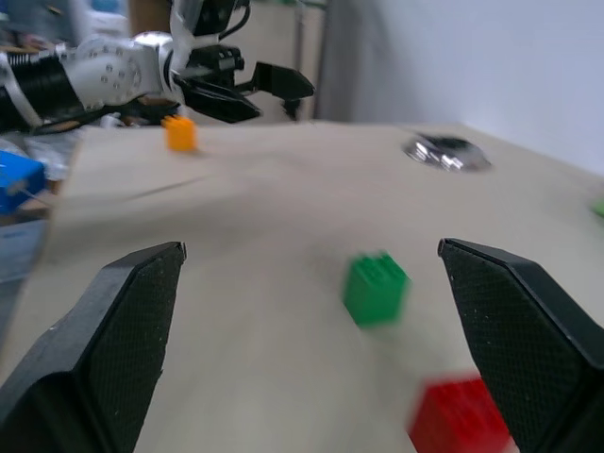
Operator: Is the claim 'the green cube at (376, 285) is nearer the camera than the red cube at (458, 417)' false?
(A) yes (B) no
Robot: A
Operator: Suppose someone pokes the red cube at (458, 417) so it slides left in the picture; does it go toward the centre or away from the centre of the frame?
(A) away from the centre (B) toward the centre
Robot: B
